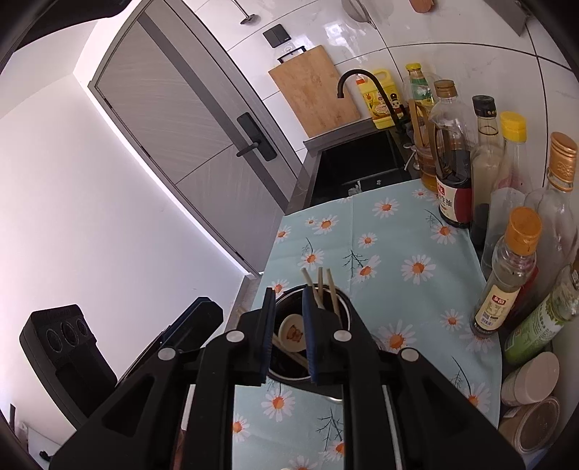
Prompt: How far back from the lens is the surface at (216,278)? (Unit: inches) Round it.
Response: 67

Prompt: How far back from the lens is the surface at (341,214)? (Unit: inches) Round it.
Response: 21

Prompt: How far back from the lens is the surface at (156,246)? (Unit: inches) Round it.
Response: 51

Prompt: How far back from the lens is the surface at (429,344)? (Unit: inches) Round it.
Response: 9

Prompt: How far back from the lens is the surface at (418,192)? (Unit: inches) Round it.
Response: 17

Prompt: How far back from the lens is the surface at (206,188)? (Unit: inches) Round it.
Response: 53

